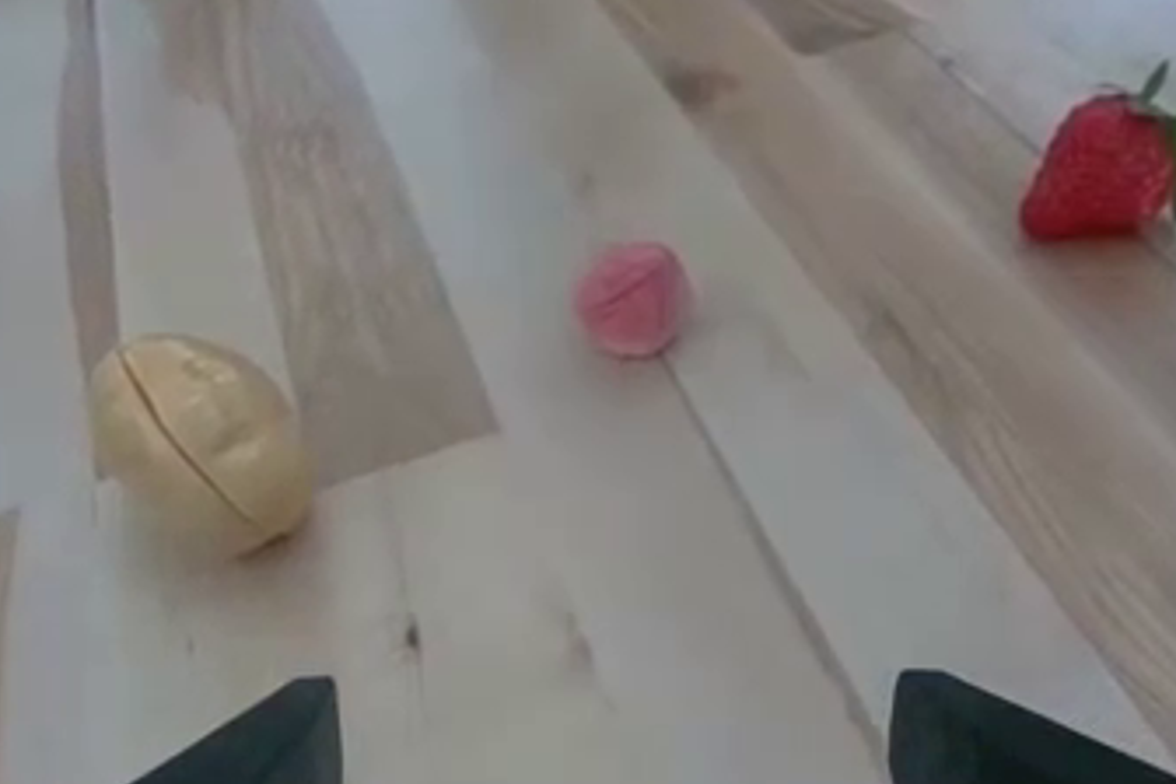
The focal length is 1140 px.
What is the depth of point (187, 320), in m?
0.32
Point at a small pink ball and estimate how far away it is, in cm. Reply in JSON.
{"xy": [635, 299], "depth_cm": 27.1}
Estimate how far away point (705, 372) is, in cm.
27.4
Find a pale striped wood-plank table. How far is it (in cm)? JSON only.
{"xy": [859, 642], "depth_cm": 22.1}
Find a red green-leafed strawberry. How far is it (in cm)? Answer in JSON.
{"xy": [1111, 169], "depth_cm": 26.6}
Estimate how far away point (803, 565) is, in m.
0.23
